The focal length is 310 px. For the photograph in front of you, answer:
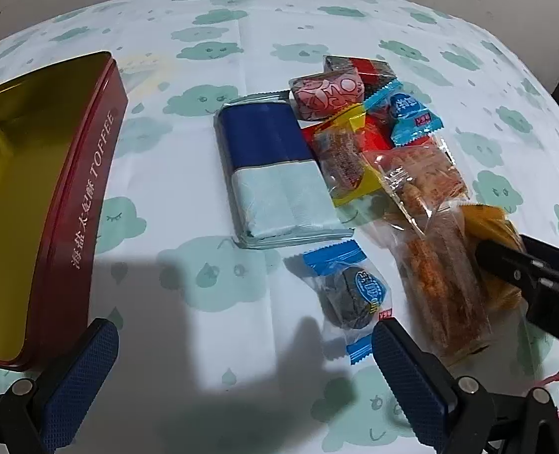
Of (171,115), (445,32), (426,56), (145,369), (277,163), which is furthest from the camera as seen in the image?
(445,32)

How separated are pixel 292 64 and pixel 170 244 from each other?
0.213 meters

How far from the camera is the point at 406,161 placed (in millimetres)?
171

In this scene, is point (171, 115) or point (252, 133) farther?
point (171, 115)

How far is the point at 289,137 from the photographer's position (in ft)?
0.643

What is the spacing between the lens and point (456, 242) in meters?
0.163

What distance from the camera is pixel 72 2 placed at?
616 mm

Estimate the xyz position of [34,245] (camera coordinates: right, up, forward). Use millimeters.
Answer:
(-165, -12, 159)

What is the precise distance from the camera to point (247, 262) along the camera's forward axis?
169mm

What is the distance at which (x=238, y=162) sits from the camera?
18.2 centimetres

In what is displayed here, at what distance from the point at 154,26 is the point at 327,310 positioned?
0.386 metres

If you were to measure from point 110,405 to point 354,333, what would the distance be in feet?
0.435

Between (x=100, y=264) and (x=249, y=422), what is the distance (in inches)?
4.82

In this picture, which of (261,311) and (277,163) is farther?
(277,163)

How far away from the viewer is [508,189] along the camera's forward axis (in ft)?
0.732

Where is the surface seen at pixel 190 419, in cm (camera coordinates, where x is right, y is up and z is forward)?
(-4.2, -9.5, 12.5)

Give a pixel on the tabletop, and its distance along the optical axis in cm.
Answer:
(168, 203), 18.3 cm

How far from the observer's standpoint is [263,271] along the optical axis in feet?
0.549
